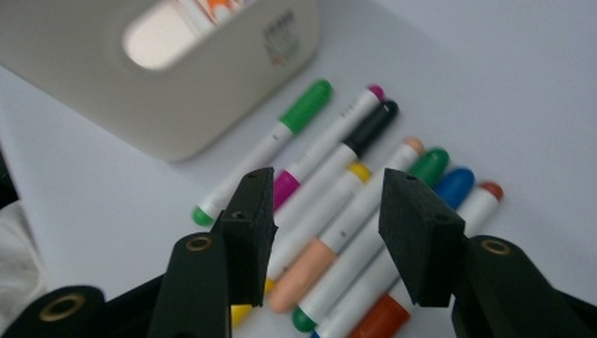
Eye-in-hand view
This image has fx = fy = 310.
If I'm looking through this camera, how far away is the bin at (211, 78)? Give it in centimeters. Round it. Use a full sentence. Along the camera's viewing axis, the bin at (211, 78) is 18 centimeters out.
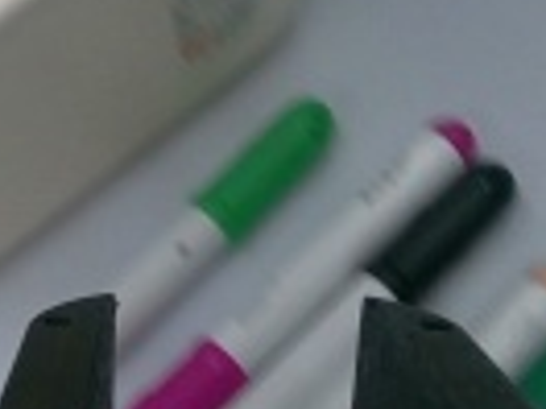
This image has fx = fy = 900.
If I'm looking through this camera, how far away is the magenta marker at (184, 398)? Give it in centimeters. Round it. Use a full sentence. Along the camera's viewing axis, the magenta marker at (184, 398) is 21 centimeters out.
